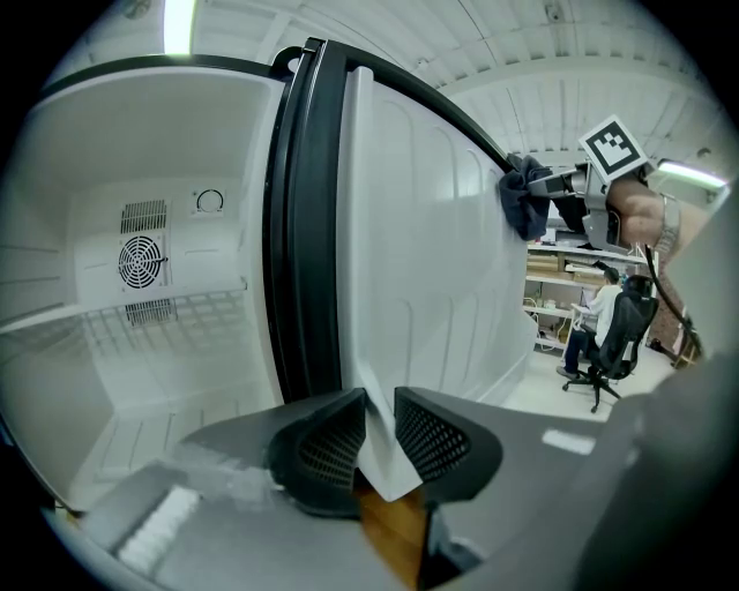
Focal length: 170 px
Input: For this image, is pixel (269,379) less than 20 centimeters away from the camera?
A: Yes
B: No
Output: A
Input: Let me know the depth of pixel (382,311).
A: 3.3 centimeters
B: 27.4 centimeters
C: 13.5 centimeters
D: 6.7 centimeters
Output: C
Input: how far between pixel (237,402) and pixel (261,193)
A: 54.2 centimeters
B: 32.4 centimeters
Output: B
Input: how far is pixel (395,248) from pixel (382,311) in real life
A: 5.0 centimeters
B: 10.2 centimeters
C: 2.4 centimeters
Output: A
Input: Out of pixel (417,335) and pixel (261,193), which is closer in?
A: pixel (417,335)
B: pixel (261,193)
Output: B
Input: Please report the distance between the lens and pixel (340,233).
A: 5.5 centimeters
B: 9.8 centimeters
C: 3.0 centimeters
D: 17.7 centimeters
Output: B
